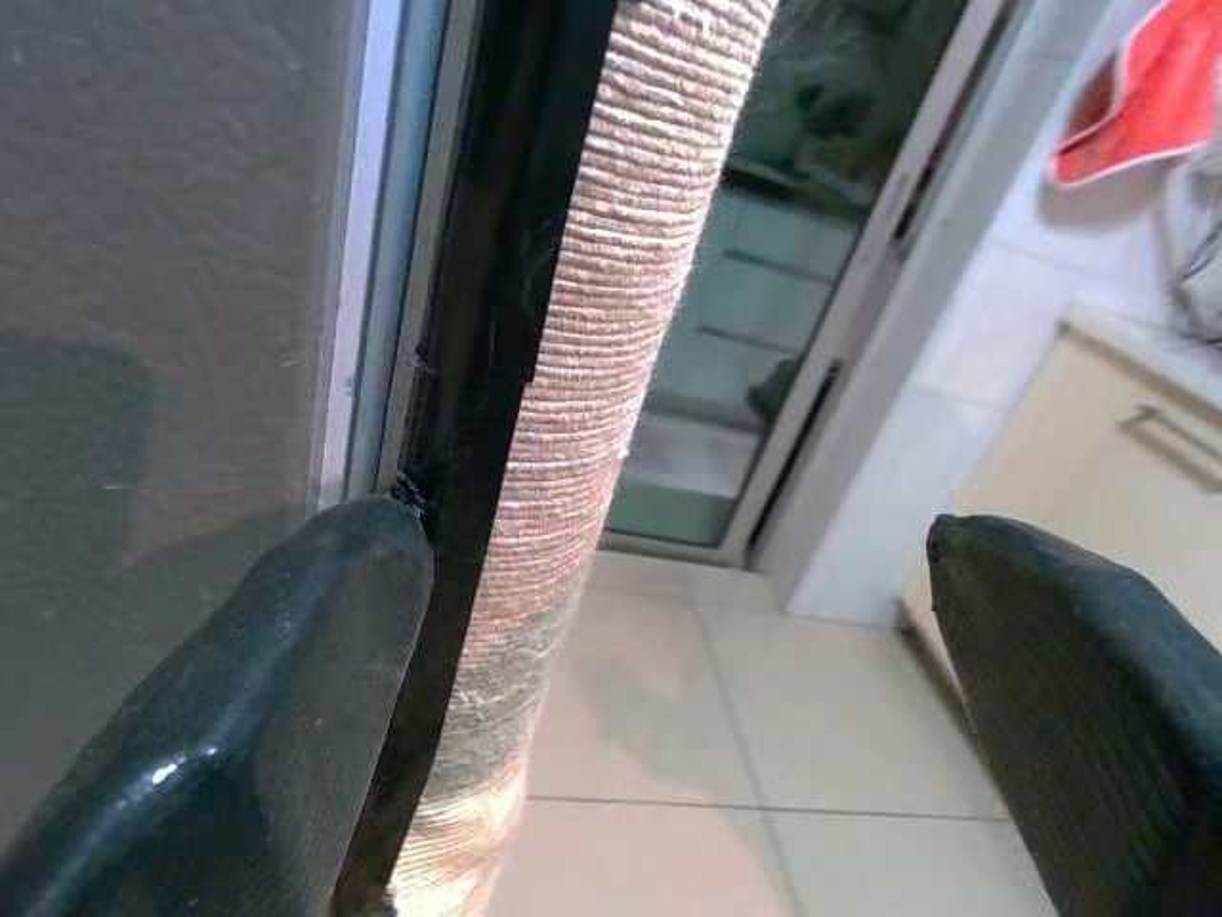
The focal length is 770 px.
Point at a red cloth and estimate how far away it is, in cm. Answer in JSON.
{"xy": [1148, 106], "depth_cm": 101.0}
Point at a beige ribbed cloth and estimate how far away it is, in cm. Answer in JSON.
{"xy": [680, 58], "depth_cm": 7.8}
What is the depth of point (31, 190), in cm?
7.9
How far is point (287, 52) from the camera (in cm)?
7.5
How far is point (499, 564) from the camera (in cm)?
10.9
